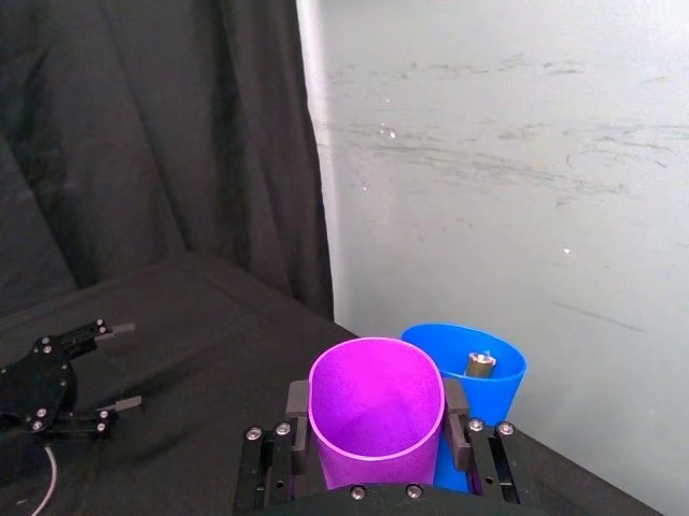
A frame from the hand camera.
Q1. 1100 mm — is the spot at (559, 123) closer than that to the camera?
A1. yes

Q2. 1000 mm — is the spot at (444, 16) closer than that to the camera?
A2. yes

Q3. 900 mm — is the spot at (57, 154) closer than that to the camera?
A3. yes

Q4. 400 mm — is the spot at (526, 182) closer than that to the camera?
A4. no

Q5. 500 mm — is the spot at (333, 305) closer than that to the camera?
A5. no

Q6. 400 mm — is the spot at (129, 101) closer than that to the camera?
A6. no

